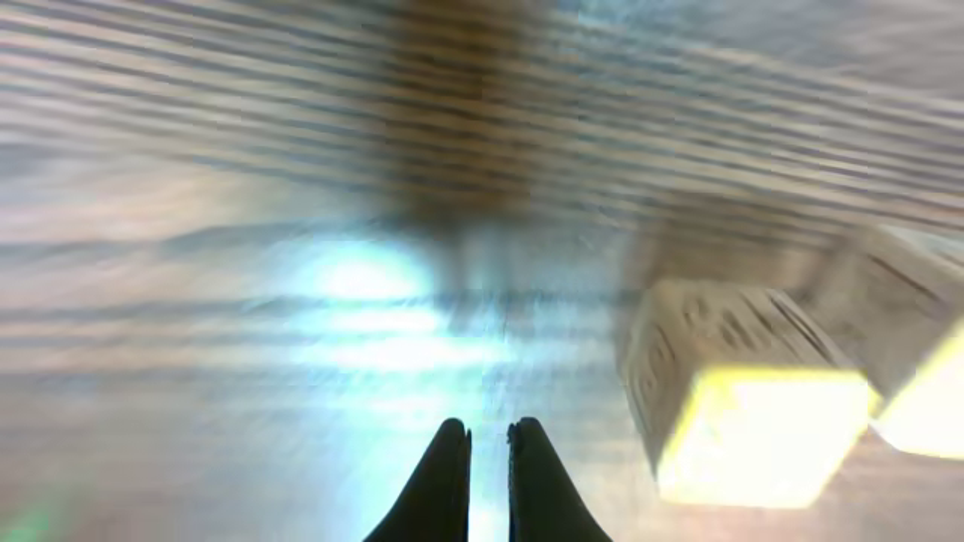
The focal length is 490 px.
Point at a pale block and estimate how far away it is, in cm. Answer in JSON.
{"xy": [750, 398], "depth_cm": 8.2}
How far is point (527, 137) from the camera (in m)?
0.09
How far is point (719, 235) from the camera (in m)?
0.10
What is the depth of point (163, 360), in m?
0.11
